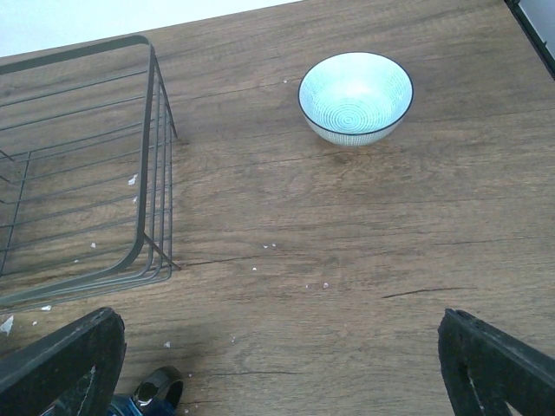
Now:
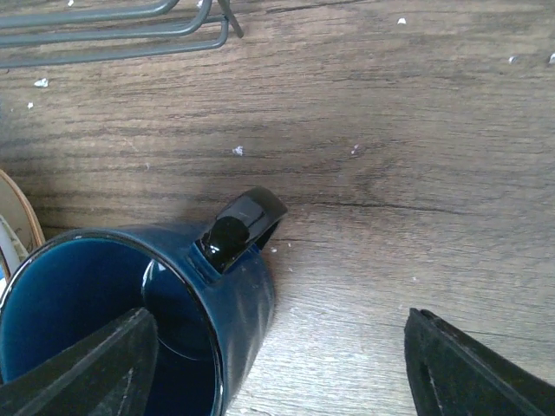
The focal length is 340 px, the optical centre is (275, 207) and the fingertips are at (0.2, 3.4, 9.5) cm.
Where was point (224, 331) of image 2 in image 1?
out of view
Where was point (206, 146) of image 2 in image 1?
[148, 343]
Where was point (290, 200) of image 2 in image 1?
[197, 374]
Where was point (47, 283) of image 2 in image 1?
out of view
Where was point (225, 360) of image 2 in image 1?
out of view
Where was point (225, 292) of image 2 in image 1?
out of view
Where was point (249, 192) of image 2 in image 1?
[161, 368]
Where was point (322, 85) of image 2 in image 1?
[215, 303]
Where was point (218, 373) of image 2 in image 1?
out of view
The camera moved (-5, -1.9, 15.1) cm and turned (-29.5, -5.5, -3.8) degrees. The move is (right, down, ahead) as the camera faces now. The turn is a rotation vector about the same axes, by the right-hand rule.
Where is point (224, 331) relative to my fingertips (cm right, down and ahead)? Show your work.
In image 1: out of view, so can't triangulate
Estimated depth: about 10.7 cm
Right of the camera = (x - centre x) * depth / focal length = (224 - 275) * 10.7 / 340 = -1.6 cm
Down from the camera = (y - centre y) * depth / focal length = (331 - 207) * 10.7 / 340 = 3.9 cm
From the fingertips = (right, down, depth) - fingertips = (-1.6, 3.9, 10.7) - (0.2, 3.4, 9.5) = (-1.8, 0.5, 1.2) cm
Between the fingers? maybe
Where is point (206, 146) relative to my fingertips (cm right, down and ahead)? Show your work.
In image 1: (148, 343)
Lens distortion: small, but there's too little parallax to triangulate reliably
Estimated depth: about 19.1 cm
Right of the camera = (x - centre x) * depth / focal length = (206 - 275) * 19.1 / 340 = -3.9 cm
Down from the camera = (y - centre y) * depth / focal length = (146 - 207) * 19.1 / 340 = -3.4 cm
From the fingertips = (right, down, depth) - fingertips = (-3.9, -3.4, 19.1) - (0.2, 3.4, 9.5) = (-4.1, -6.8, 9.6) cm
Between the fingers? no
